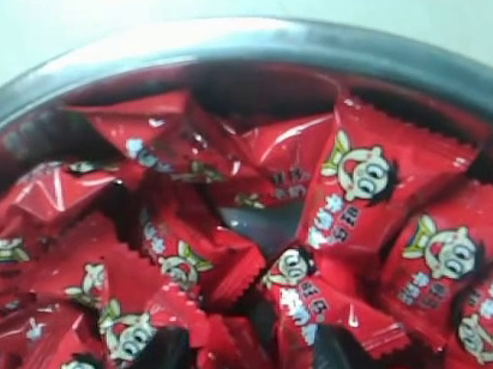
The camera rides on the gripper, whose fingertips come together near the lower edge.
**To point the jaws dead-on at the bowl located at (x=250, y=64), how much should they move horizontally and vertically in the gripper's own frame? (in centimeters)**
0.0 cm to the left, 5.8 cm up

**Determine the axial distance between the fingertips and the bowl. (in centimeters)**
2.0 cm

